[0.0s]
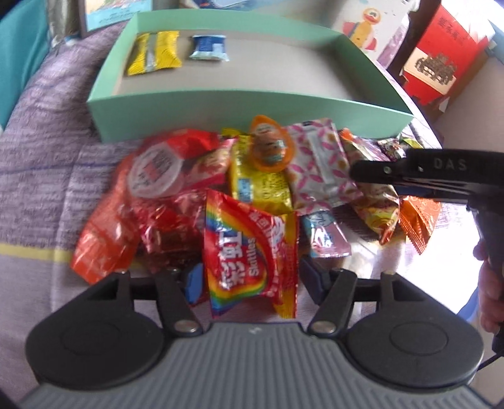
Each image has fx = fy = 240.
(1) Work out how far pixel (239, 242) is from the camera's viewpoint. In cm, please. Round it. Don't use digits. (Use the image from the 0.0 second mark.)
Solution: Thirteen centimetres.
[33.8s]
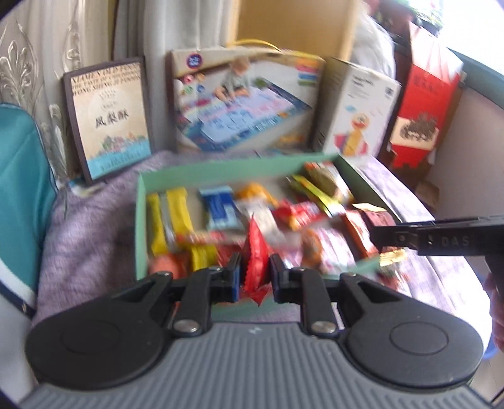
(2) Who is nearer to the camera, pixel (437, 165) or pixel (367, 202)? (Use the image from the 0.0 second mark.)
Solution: Pixel (437, 165).
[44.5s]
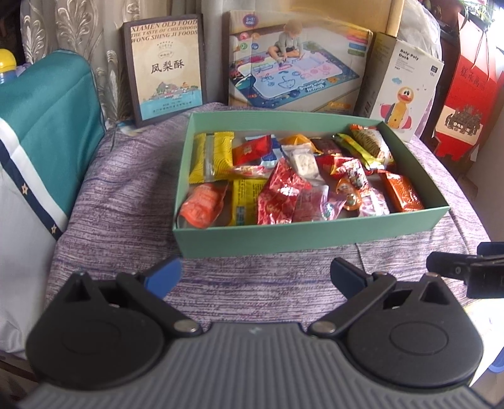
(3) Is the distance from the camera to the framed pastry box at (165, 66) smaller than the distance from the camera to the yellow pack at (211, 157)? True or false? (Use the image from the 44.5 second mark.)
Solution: False.
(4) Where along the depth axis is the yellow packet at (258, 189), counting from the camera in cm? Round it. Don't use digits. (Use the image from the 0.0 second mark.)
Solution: Eighteen centimetres.
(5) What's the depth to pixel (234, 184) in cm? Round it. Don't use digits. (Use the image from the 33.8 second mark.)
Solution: Forty-two centimetres.
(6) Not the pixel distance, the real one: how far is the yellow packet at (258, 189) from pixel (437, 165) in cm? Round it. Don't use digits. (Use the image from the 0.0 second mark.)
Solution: Thirteen centimetres.
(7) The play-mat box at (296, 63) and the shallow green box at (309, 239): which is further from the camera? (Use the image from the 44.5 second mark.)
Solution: The play-mat box.
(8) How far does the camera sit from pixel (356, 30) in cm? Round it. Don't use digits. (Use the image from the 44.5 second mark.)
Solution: Thirty-six centimetres.
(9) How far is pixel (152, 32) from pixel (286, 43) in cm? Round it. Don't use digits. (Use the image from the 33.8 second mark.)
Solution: Twenty-nine centimetres.
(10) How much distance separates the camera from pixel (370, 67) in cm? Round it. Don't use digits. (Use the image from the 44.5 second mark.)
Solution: Forty-three centimetres.
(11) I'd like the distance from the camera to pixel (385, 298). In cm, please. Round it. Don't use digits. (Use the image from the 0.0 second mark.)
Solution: Seven centimetres.
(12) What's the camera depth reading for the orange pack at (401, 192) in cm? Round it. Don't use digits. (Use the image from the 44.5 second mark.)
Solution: Thirty-two centimetres.
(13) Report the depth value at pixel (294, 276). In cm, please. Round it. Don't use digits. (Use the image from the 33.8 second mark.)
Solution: Ten centimetres.
